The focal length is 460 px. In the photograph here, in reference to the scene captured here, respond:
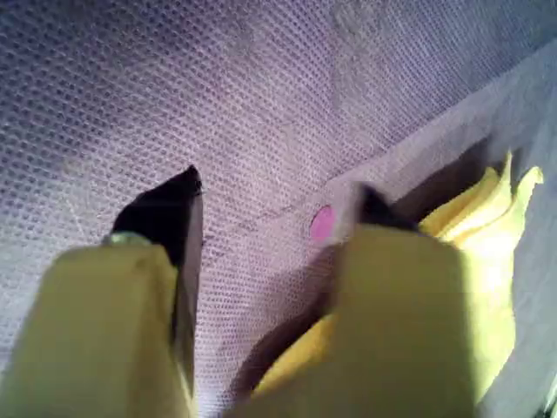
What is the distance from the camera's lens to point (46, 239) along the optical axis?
9.2 centimetres

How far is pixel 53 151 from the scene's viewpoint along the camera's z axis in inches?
3.36

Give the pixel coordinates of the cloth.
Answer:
(491, 218)
